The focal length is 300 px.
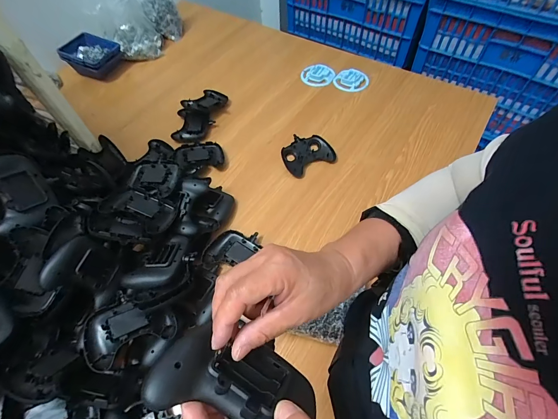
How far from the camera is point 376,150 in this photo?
2.541 ft

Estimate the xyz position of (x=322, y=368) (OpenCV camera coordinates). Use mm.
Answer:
(71, 258, 492)

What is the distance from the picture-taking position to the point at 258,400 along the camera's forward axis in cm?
21.5

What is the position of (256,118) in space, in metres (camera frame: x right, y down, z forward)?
(-0.063, -0.251, 0.836)

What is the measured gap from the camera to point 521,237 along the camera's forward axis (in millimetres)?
172

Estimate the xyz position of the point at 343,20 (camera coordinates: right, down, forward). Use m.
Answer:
(0.258, -0.751, 1.202)

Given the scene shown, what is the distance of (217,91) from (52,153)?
1.509 feet

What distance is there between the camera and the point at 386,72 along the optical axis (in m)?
0.94

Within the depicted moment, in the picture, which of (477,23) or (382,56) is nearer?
(477,23)

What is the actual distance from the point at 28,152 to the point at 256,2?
5.247ft

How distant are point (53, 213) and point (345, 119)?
0.69m

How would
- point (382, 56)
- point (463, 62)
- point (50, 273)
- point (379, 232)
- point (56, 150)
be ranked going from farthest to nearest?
point (382, 56), point (463, 62), point (56, 150), point (50, 273), point (379, 232)

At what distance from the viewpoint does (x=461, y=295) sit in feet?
0.60

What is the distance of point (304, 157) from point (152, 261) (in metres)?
0.42

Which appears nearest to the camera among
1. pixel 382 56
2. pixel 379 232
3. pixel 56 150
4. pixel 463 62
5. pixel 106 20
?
pixel 379 232

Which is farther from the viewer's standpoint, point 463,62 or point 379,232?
point 463,62

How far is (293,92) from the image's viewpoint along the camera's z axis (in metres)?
0.90

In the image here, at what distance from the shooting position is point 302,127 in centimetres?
80.1

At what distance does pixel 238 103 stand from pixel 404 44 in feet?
2.50

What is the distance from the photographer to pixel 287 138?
2.542 ft

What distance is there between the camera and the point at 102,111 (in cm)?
86.7

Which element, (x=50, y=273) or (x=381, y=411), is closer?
(x=381, y=411)

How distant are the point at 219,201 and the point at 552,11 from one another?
1076 mm
